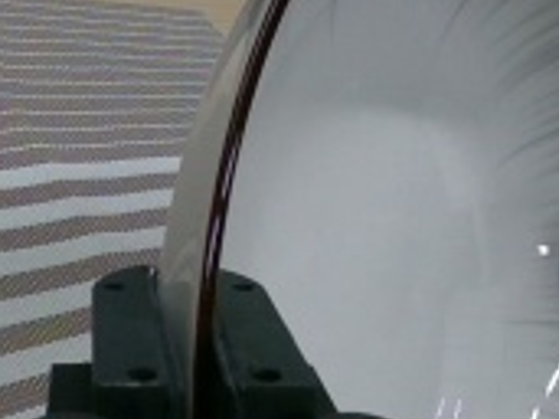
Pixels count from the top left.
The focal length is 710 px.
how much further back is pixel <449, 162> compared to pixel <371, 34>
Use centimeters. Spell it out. Three centimetres
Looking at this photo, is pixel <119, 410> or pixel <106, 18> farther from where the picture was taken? Pixel <106, 18>
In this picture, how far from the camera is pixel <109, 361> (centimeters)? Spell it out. Eight centimetres
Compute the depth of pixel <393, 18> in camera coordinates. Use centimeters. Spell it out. Eighteen centimetres
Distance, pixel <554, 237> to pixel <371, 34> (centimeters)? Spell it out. Nine centimetres
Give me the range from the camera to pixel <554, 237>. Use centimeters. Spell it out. Twenty-two centimetres
